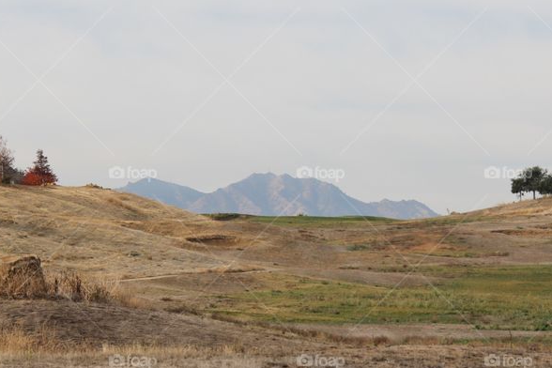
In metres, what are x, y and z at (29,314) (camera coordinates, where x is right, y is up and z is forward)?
(-6.89, -3.67, 24.08)

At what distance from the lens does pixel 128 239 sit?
6596 cm

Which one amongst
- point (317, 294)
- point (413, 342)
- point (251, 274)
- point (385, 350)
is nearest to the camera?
point (385, 350)

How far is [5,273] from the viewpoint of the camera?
90.9 feet

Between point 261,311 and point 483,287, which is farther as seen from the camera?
point 483,287

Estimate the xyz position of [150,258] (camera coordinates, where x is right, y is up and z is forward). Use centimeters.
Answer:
(-864, -516, 5915)

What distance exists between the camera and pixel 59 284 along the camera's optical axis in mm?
28654

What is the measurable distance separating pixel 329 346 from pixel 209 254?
43.8 meters

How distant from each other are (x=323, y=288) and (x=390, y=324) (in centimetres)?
1616

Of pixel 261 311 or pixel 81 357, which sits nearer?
pixel 81 357

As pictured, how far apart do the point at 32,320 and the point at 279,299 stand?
2216 centimetres

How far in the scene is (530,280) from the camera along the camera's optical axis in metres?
58.1

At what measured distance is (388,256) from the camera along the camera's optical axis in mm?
76966

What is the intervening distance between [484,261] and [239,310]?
38.6 m

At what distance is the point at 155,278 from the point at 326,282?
11238 millimetres

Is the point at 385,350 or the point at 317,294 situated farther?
the point at 317,294

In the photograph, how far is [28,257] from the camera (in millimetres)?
29027

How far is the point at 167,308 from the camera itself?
104ft

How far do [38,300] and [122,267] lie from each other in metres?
27.6

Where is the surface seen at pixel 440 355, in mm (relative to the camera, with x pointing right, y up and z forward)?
(4017, -4179, 20653)

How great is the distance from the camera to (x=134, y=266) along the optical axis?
5484cm

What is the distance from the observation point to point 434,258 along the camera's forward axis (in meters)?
75.1

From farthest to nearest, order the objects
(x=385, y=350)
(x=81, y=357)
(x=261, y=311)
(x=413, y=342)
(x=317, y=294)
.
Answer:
(x=317, y=294) > (x=261, y=311) > (x=413, y=342) > (x=385, y=350) > (x=81, y=357)
